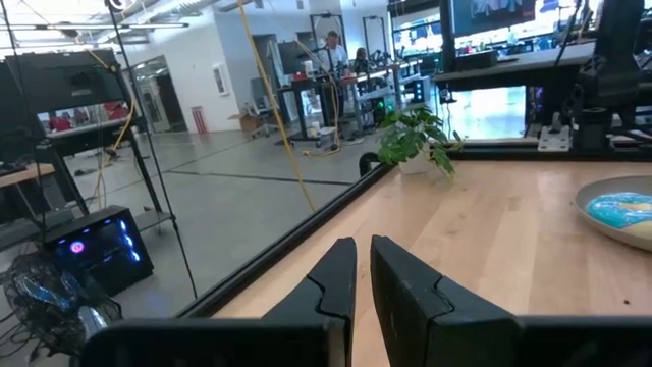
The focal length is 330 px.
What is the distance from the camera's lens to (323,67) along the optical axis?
13.295 ft

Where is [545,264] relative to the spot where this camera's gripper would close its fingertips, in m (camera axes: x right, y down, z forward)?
(0.225, 0.065, 0.245)

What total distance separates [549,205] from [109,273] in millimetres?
2066

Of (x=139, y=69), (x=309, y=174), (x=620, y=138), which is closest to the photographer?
(x=620, y=138)

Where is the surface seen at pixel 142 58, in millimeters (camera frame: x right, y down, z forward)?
(-2614, -1795, 4579)

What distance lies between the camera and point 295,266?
17.45 inches

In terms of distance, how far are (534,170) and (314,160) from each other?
296.0cm

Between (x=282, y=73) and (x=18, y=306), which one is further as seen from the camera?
(x=282, y=73)

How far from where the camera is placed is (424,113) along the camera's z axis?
67.2 centimetres

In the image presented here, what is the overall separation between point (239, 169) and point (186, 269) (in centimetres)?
174.3

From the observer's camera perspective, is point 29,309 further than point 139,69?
No

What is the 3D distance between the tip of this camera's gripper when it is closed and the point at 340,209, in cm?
46.8

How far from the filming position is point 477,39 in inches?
45.13

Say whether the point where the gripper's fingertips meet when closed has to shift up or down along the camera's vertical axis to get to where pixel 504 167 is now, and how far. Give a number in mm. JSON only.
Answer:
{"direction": "up", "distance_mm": 55}

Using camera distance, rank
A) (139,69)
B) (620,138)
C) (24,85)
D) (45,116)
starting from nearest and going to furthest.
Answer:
(620,138) < (24,85) < (45,116) < (139,69)

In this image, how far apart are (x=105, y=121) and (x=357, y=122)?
2.624m

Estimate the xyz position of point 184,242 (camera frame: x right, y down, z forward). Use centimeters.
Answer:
(-95.8, 36.9, 218.9)

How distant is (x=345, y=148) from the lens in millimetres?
3711

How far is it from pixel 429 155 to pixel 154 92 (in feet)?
16.882

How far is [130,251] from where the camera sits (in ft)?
6.211

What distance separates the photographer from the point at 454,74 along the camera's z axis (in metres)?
1.157

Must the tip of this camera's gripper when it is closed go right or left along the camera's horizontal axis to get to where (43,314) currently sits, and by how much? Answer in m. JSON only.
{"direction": "left", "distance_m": 1.093}

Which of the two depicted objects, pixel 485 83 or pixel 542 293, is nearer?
pixel 542 293

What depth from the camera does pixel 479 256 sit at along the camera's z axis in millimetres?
389

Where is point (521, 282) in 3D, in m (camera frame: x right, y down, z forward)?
(0.198, 0.099, 0.337)

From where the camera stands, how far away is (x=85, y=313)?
126.7 cm

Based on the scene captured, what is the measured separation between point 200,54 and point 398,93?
2.821 meters
